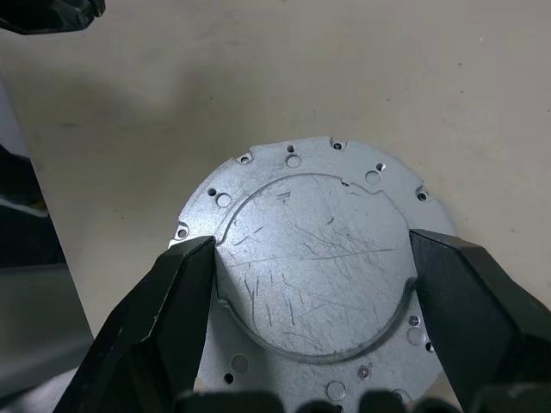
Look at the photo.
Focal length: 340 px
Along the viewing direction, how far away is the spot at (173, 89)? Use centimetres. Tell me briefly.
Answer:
In camera coordinates, the spot at (173, 89) has a depth of 16.2 cm.
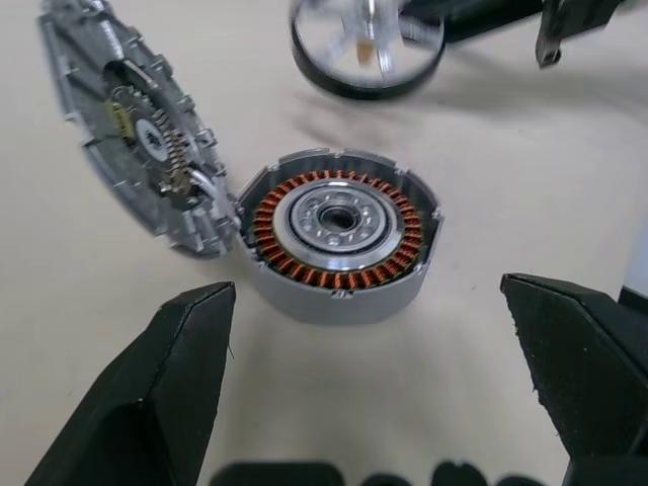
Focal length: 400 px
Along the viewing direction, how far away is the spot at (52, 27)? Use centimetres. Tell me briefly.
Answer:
In camera coordinates, the spot at (52, 27) has a depth of 9.2 cm.
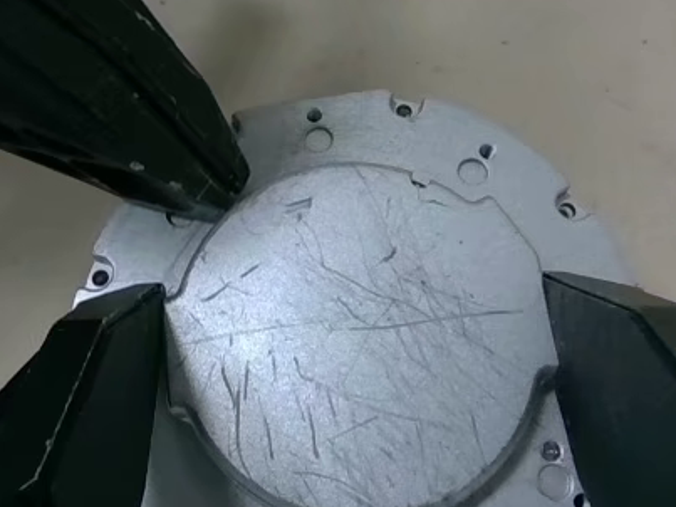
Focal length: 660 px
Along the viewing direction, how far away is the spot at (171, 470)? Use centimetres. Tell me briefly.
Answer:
In camera coordinates, the spot at (171, 470) has a depth of 9.4 cm.
